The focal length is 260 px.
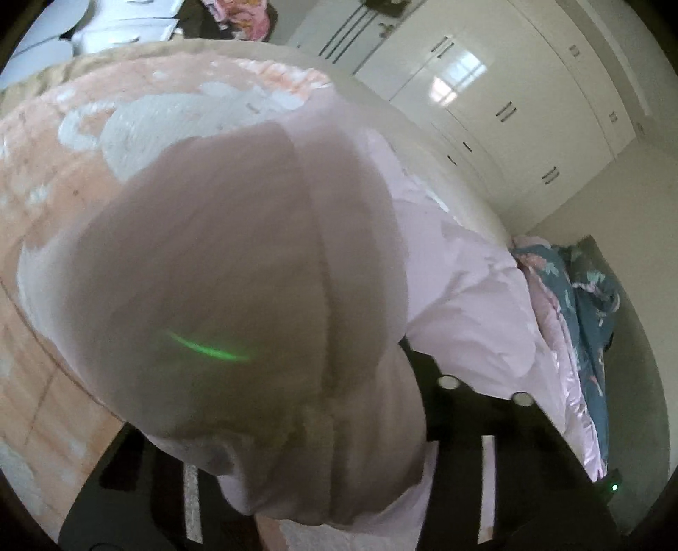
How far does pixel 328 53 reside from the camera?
7.041ft

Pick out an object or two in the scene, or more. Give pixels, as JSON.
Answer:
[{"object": "pale pink shirt", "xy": [458, 296]}]

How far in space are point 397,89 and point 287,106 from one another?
2.107 metres

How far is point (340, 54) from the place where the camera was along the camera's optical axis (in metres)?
2.118

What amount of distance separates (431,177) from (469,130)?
71.51 inches

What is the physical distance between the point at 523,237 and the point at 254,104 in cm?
159.5

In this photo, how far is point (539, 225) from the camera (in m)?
2.208

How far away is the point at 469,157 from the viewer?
6.794ft

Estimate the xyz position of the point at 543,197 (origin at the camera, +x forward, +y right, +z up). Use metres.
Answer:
(2.023, 2.126, 0.753)

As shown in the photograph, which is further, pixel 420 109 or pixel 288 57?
pixel 420 109

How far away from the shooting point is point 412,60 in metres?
1.643

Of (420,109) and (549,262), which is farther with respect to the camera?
(420,109)

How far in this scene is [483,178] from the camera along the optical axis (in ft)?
7.047

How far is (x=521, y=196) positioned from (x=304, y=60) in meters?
2.429

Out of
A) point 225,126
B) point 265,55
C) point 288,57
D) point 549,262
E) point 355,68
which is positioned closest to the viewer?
point 225,126

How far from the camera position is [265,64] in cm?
35.4

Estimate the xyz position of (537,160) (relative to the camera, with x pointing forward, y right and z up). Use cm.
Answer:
(182.9, 192.7, 106.3)

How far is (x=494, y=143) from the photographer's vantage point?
1.899 metres
